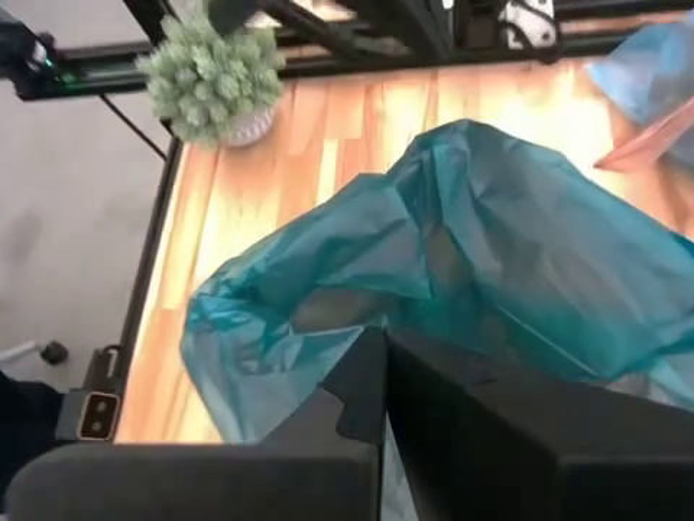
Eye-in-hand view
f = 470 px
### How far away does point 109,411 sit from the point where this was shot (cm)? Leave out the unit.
45.7

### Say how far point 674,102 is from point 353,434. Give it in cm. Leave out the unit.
52.0

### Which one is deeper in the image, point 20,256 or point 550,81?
point 20,256

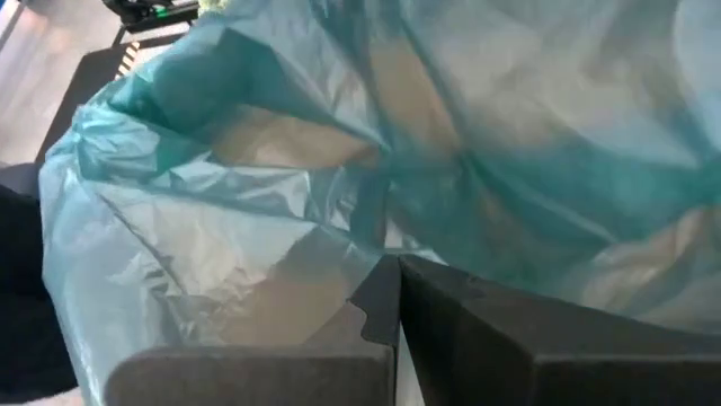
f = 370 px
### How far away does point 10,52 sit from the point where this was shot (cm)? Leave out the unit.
263.1

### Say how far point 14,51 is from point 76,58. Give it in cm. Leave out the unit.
81.0

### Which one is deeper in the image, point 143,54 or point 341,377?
point 143,54

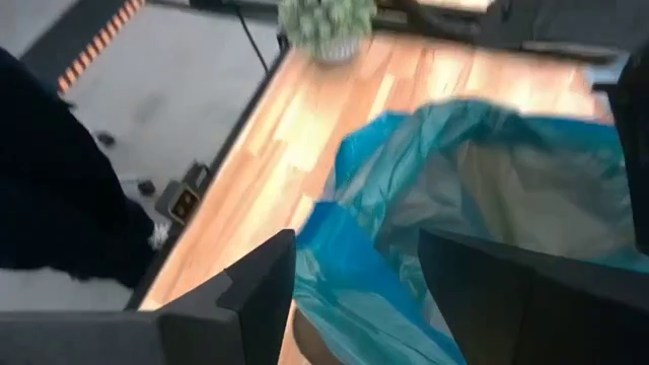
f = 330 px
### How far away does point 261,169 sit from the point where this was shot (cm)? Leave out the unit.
50.1

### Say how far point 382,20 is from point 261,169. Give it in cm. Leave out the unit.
35.0

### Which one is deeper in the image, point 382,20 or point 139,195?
point 139,195

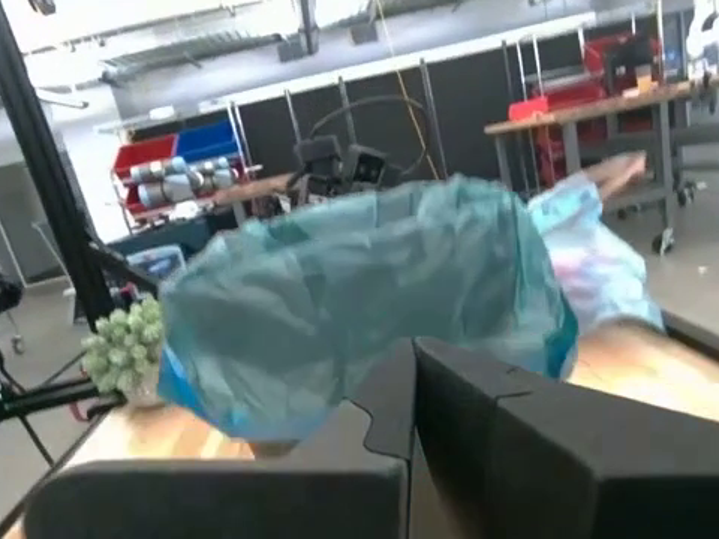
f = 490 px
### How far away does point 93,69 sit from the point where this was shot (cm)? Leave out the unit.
500.3

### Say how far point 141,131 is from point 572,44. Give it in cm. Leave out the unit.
472.5

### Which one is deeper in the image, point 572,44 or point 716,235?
point 572,44

